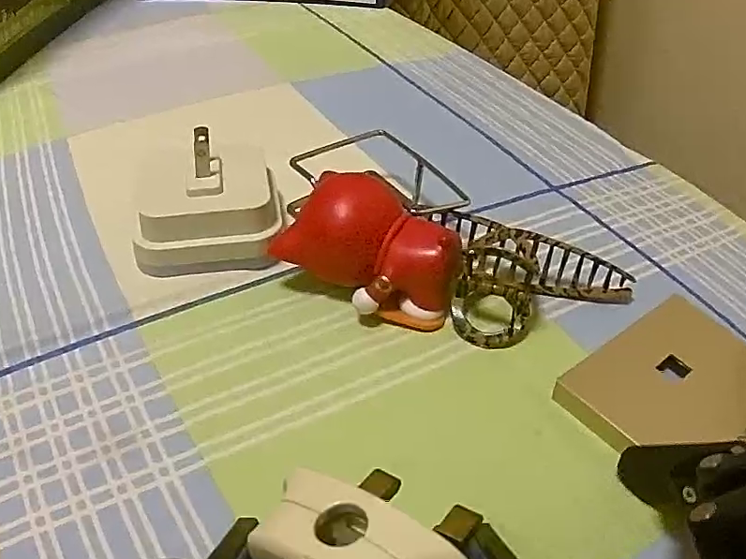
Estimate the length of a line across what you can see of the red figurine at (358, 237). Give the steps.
Real size ≈ 6.5 cm
Edges: (305, 202), (449, 298)
Size in pixels = √((449 - 305)² + (298 - 202)²) = 173 px
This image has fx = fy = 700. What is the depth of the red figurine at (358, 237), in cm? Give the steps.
Distance from the camera = focal length · real size / size in pixels = 700 · 6.5 / 173 = 26.3 cm
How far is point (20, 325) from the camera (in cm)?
25.7
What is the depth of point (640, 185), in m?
0.364
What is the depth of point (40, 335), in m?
0.254
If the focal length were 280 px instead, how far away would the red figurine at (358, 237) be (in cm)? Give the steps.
Distance from the camera = focal length · real size / size in pixels = 280 · 6.5 / 173 = 10.5 cm
